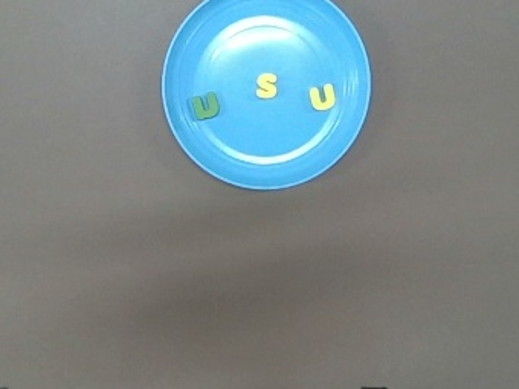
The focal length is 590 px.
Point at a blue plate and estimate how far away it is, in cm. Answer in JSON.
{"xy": [266, 72], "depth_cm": 57.7}
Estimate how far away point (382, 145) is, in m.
0.60
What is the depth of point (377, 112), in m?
0.59
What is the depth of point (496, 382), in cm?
64.0
